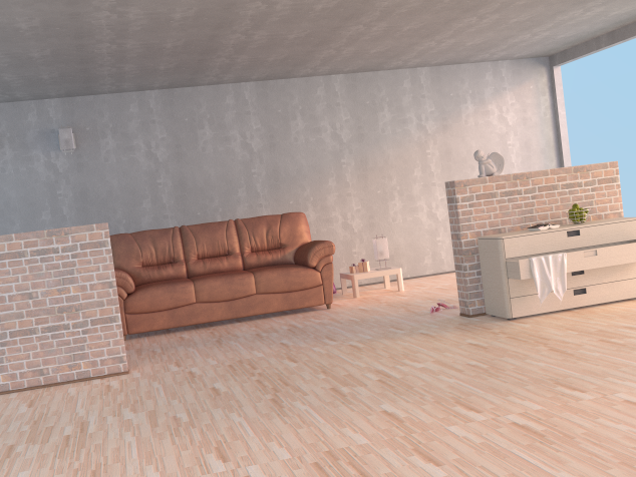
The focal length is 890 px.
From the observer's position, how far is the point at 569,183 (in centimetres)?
695

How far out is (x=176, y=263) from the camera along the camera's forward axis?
884 cm

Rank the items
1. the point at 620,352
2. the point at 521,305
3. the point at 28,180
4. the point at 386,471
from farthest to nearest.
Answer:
the point at 28,180, the point at 521,305, the point at 620,352, the point at 386,471

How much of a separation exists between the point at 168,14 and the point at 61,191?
3.82m

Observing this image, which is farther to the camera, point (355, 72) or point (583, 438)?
point (355, 72)

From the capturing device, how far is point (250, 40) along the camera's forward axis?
302 inches

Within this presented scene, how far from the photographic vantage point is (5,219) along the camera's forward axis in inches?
374

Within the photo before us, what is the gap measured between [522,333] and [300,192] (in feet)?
15.8

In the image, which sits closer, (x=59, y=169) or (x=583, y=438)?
(x=583, y=438)

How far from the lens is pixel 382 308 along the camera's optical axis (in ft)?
26.4

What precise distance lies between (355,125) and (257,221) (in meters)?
1.97

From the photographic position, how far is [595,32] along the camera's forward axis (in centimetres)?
943

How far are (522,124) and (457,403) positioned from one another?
7271mm

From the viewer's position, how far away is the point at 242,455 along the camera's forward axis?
3.71m

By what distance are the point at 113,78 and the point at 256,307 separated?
2659 millimetres

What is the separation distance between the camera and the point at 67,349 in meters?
6.12

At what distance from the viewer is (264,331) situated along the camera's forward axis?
7520mm

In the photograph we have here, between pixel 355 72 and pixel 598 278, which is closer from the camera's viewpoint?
pixel 598 278

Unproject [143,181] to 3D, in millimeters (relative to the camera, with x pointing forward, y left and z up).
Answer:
(9815, 1898, 619)

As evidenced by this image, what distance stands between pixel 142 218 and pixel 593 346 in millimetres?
5971

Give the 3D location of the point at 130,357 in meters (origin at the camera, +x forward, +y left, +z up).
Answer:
(7.00, 1.46, -0.93)

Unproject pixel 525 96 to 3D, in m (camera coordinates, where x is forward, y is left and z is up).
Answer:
(10.81, -2.54, 1.74)

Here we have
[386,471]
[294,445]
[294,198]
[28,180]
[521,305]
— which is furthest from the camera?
[294,198]
